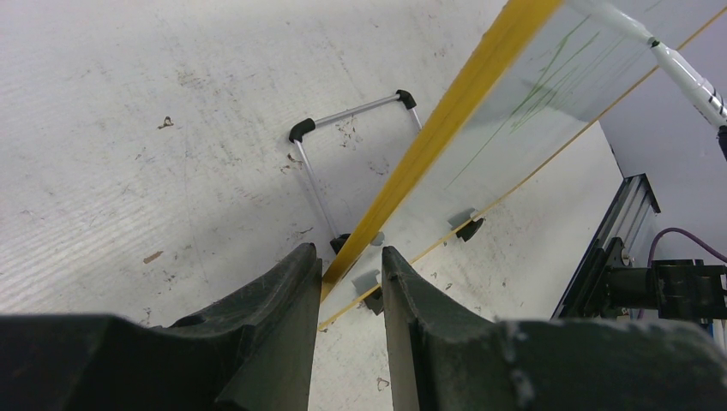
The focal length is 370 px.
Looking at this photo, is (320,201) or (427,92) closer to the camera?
(320,201)

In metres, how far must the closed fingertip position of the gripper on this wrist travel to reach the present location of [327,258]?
0.165

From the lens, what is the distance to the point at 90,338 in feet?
0.106

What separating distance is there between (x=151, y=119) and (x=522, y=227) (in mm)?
433

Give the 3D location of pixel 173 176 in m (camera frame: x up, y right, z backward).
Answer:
(0.023, -0.128, -0.251)

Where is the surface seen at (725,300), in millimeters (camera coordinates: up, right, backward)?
(-111, 449, -452)

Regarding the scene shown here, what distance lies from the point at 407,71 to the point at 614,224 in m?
0.495

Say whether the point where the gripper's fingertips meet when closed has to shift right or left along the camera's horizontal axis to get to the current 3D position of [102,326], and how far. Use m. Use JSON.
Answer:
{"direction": "left", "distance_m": 0.018}

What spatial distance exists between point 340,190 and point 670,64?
0.232 m

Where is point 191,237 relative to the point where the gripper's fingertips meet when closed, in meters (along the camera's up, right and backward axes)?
(-0.002, -0.111, -0.103)

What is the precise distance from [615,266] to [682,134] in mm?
299

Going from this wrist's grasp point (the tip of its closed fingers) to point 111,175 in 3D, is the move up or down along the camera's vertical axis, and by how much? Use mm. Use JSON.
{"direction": "up", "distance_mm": 39}

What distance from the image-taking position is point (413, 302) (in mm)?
85

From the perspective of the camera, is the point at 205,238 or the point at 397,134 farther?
the point at 397,134

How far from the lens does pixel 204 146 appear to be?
0.266 m

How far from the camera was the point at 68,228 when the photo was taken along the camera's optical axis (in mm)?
215

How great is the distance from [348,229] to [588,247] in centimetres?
45.8

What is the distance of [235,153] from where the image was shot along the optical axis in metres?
0.278

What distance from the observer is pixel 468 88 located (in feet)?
0.280

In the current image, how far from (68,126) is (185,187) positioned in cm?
7.4

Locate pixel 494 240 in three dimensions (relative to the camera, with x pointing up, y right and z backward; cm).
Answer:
(-3.6, 16.0, -44.5)

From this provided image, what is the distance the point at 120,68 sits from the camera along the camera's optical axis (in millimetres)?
242

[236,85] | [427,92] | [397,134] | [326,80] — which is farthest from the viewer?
[427,92]

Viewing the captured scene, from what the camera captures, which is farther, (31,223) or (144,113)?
(144,113)

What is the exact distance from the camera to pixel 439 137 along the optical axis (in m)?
0.095

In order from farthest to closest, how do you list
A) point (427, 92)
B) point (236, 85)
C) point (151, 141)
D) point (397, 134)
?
point (427, 92) → point (397, 134) → point (236, 85) → point (151, 141)

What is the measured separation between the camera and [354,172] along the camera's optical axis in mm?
340
